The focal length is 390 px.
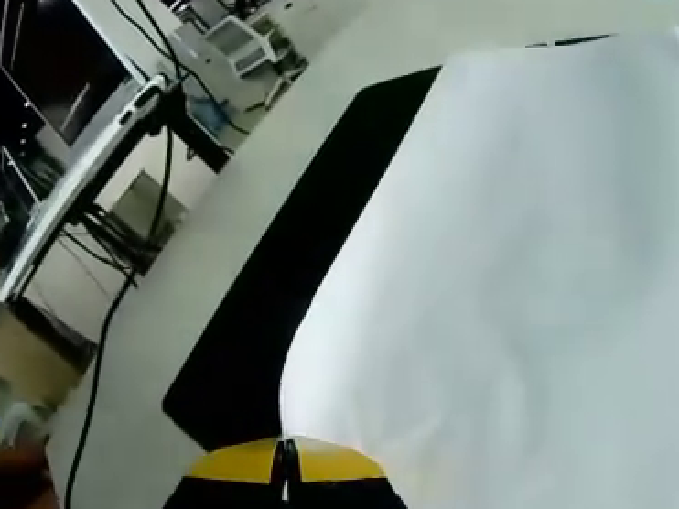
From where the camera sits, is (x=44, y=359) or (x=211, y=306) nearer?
(x=211, y=306)

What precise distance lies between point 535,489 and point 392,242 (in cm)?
12.6

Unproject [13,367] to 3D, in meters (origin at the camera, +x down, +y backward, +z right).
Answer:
(0.434, -1.060, -1.250)

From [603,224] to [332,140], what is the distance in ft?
0.759

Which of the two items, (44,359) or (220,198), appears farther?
(44,359)

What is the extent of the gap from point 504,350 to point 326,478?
71mm

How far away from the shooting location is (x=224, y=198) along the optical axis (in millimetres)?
372

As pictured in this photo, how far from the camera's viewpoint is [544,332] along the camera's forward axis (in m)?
0.114

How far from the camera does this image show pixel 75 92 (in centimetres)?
36.8

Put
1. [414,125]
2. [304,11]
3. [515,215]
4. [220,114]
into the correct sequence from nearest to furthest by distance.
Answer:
[515,215] → [414,125] → [304,11] → [220,114]

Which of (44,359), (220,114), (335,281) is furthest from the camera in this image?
(220,114)

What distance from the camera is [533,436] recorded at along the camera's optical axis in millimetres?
95

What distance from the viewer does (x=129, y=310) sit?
1.124 feet

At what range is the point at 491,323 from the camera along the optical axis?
0.128 meters

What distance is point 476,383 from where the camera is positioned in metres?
0.117

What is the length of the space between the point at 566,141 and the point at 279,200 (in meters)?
0.210

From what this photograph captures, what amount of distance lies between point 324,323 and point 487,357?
7.7 cm

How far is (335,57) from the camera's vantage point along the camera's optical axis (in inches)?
19.21

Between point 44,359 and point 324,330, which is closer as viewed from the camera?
point 324,330

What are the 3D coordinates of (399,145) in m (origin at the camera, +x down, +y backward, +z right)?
(-0.071, -0.246, 0.041)

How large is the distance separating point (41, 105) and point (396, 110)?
53.8 centimetres

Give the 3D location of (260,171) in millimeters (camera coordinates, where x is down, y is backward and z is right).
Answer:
(-80, -358, -73)

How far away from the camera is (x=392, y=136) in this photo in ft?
0.850
